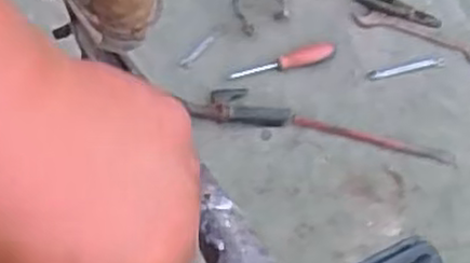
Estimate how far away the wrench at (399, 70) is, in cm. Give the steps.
Edges: (366, 77), (441, 60)
True size parallel to the image plane ≈ 13.3 cm
Size in pixels = √((441 - 366)² + (77 - 60)²) = 77 px
Focal length ≈ 790 px
Distance = focal length × true size / size in pixels = 790 × 13.3 / 77 = 136.5 cm
